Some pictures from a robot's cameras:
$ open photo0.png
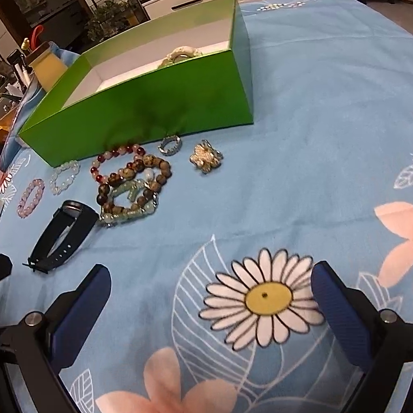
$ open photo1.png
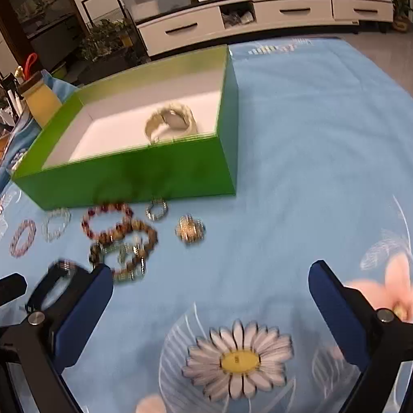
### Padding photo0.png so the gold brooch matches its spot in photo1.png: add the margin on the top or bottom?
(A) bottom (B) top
(B) top

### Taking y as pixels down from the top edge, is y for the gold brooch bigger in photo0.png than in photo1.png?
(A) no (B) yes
(A) no

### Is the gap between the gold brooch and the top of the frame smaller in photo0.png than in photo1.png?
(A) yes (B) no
(A) yes

